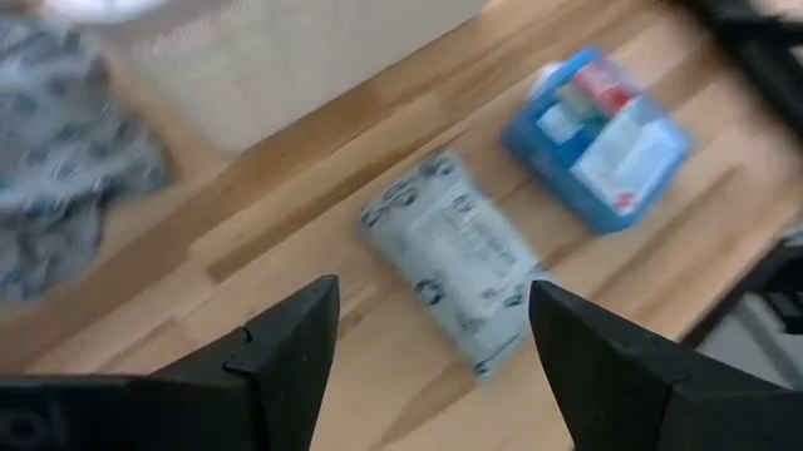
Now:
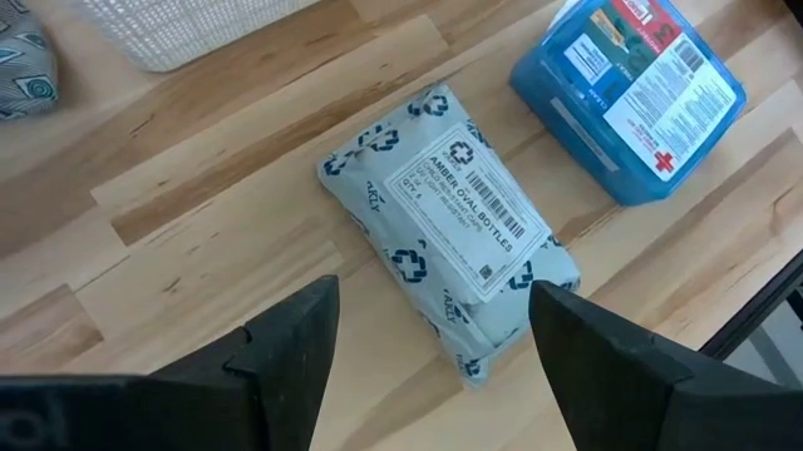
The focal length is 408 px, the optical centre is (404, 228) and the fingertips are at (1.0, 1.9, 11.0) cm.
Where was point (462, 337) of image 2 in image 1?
[471, 345]
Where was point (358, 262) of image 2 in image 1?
[388, 291]
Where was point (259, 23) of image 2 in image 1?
[307, 109]
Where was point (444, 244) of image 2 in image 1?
[454, 275]
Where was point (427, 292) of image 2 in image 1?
[443, 311]
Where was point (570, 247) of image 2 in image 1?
[553, 271]
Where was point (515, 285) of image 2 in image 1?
[510, 303]
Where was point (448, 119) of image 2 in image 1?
[453, 177]
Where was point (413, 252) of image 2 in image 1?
[431, 282]
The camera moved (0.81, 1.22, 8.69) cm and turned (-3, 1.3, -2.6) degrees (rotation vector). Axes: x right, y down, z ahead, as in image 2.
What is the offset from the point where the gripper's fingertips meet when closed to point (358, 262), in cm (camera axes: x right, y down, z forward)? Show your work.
Match in image 1: (388, 291)
Lens distortion: small
Corrected for the turn = (388, 291) rotated by (3, -1.3, 2.6) degrees = (377, 268)
Parallax in x = 377 − 358 = 19 px
Pixels from centre = 377 − 404 = -27 px
Depth = (focal length × move right − pixels from centre × move ahead) / parallax = (408 × 0.81 − (-27) × 8.69) / 19 = (330.48 − (-234.63)) / 19 = 565.11 / 19 = 29.7 cm
Right of the camera = (x − centre x) × depth / focal length = (358 − 404) × 29.7 / 408 = -3.3 cm
Down from the camera = (y − centre y) × depth / focal length = (262 − 228) × 29.7 / 408 = 2.5 cm
Offset = (right, down, depth) − fingertips = (-3.3, 2.5, 29.7) − (1.0, 1.9, 11.0) = (-4.3, 0.6, 18.7) cm
Between the fingers? no
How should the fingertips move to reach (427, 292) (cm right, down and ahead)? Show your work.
Match in image 1: (443, 311)
Lens distortion: small
Corrected for the turn = (443, 311) rotated by (3, -1.3, 2.6) degrees = (430, 290)
Parallax in x = 430 − 427 = 3 px, too small to triangulate
Depth by eye ≈ 25.5 cm
Right of the camera = (x − centre x) × depth / focal length = (427 − 404) × 25.5 / 408 = 1.4 cm
Down from the camera = (y − centre y) × depth / focal length = (292 − 228) × 25.5 / 408 = 4.0 cm
Offset = (right, down, depth) − fingertips = (1.4, 4.0, 25.5) − (1.0, 1.9, 11.0) = (0.4, 2.1, 14.5) cm
Between the fingers? no
